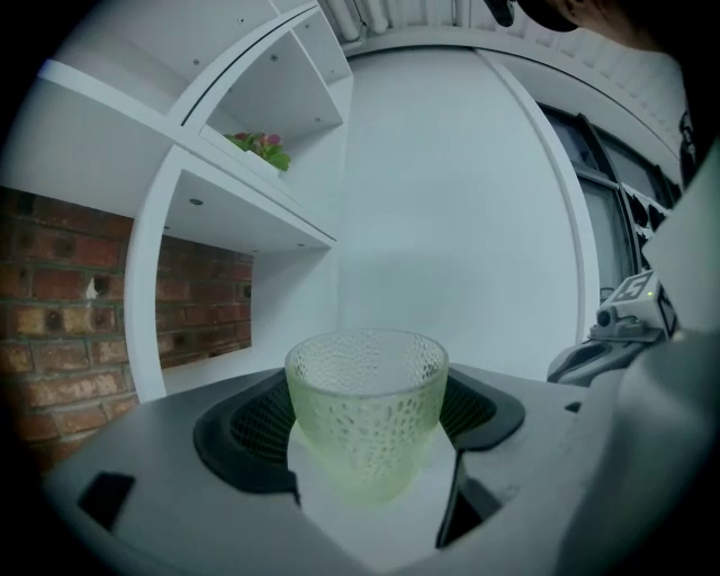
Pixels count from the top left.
1. Report the depth value at pixel (363,371). Tell me briefly.
Pixel (363,371) sits 12.6 cm from the camera.
2. Is pixel (356,192) nearer to the point the photo was taken from than pixel (497,263)? True or false?
False.
3. depth of pixel (512,299)
Answer in a sentence.
Seen from the camera, pixel (512,299) lies at a depth of 36.4 cm.
4. What's the straight distance from pixel (497,263) over to pixel (243,306)? Answer in a sentence.
The vector from pixel (497,263) to pixel (243,306) has a length of 72.2 cm.
5. Where along the depth axis is pixel (243,306), counting from the camera? Answer in a sentence.
The distance between the camera and pixel (243,306) comes out to 43.8 cm.
